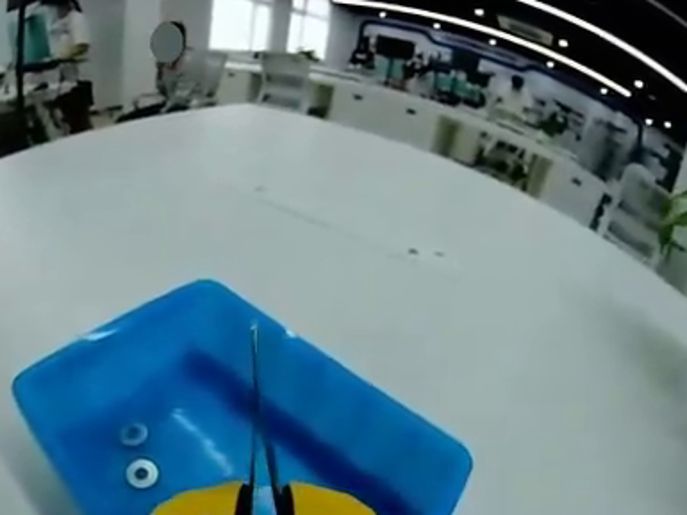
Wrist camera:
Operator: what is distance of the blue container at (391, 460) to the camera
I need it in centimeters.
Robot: about 16.0 centimeters
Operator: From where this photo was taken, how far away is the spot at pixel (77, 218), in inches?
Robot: about 12.6 inches
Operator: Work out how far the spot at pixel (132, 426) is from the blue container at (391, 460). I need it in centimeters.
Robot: about 13.1 centimeters
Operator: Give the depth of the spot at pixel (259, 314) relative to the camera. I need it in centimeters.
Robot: about 18.0 centimeters
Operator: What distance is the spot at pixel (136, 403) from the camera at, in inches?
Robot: about 6.6 inches
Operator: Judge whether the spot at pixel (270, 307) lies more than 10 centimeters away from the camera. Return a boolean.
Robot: true
